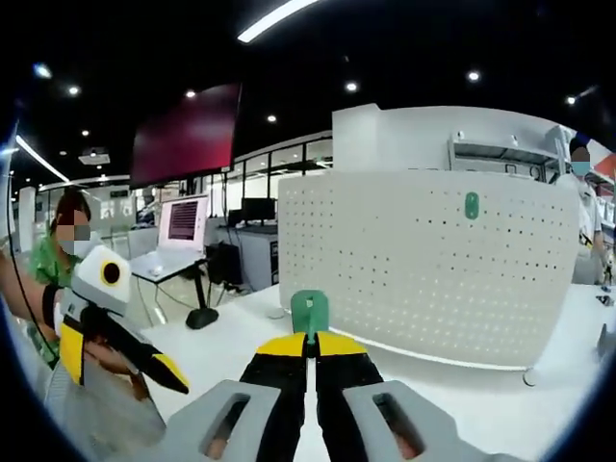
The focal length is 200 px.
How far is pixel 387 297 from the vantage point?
375 millimetres

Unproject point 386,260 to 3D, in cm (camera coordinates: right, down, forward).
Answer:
(14.4, 4.3, 37.0)

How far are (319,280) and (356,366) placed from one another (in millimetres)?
408

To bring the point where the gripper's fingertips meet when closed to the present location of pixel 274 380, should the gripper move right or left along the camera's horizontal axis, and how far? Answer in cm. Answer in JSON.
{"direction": "left", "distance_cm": 2.4}

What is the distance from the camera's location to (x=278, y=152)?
171.53 inches

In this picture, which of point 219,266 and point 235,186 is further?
point 235,186

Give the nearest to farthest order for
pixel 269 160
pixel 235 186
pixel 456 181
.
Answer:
pixel 456 181 < pixel 269 160 < pixel 235 186

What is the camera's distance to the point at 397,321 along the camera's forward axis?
1.200ft

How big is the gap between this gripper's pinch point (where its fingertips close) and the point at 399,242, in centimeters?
27.3

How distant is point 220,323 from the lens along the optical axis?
470 millimetres

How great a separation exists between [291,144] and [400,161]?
100.29 inches

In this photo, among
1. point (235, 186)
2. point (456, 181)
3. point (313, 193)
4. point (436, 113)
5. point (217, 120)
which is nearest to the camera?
point (456, 181)

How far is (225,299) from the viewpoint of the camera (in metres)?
2.125

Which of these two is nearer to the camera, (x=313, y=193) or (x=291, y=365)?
(x=291, y=365)

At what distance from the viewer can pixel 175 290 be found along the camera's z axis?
2.299 metres

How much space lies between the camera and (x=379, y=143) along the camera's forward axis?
8.012 feet

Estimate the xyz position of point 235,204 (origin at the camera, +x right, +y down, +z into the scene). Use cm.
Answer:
(-207.9, -91.9, 527.5)

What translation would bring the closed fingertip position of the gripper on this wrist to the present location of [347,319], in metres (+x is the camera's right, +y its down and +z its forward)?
(0.073, 0.132, 0.311)

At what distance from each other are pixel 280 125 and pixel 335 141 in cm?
170.7

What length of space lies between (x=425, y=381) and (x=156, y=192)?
5708 mm

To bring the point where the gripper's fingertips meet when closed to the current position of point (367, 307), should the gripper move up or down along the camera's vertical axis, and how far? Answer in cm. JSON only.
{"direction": "down", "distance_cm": 9.3}

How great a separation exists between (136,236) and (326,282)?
389.1 cm

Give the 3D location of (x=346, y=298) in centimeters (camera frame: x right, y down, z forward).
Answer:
(7.9, 13.5, 43.4)

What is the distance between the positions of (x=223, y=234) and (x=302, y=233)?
2.558 metres

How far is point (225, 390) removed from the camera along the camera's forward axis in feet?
0.157

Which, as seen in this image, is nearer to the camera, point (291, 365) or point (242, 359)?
point (291, 365)

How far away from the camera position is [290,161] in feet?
13.729
